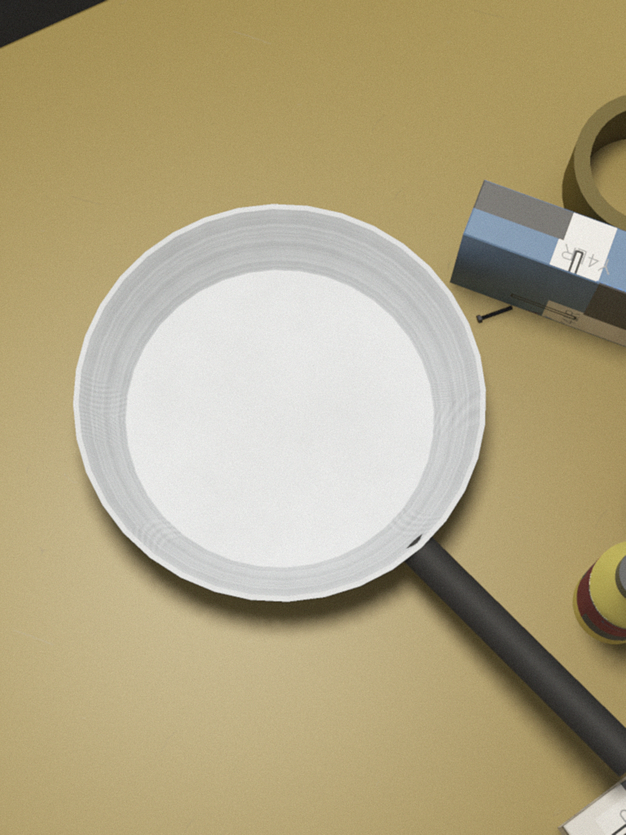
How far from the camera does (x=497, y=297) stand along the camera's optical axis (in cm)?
108.9

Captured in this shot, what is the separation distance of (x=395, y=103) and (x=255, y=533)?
29.3 centimetres

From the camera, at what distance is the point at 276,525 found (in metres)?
1.051

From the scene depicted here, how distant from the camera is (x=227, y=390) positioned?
3.518 ft

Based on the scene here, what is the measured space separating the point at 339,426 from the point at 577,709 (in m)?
0.226

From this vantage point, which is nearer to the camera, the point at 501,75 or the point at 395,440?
the point at 395,440

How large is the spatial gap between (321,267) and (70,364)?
0.540ft

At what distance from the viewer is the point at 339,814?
101.2cm

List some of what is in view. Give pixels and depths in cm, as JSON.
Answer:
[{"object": "pan", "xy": [299, 422], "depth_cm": 106.8}]

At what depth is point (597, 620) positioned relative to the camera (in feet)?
3.278

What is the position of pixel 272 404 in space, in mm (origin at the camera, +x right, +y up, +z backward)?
(-24, 8, -1070)

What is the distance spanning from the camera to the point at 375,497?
1056 millimetres

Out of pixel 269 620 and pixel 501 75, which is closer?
pixel 269 620

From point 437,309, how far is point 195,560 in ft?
0.681

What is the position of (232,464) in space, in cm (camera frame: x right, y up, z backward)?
(-4.8, -2.8, -106.0)

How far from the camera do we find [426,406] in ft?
3.517

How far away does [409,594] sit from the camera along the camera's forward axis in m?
1.046
